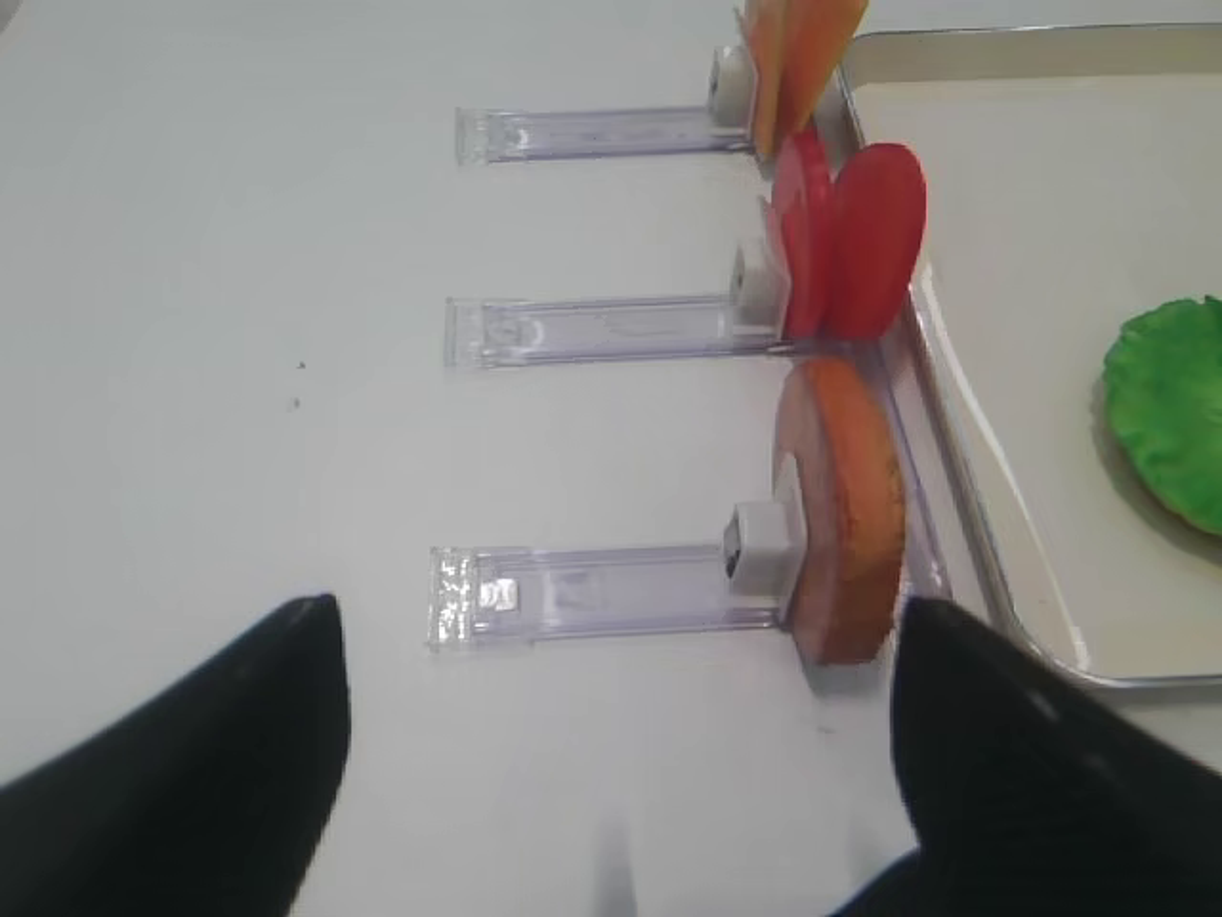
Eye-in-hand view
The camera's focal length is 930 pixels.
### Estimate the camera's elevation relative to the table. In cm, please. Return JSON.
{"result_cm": 31.5}

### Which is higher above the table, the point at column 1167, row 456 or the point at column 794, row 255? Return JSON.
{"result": "point at column 794, row 255"}

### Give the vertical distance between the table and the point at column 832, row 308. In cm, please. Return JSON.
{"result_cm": 3.9}

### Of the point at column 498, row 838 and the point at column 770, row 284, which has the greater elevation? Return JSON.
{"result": "point at column 770, row 284"}

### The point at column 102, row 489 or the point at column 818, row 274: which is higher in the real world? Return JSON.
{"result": "point at column 818, row 274"}

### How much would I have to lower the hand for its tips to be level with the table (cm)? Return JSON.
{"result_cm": 20.0}

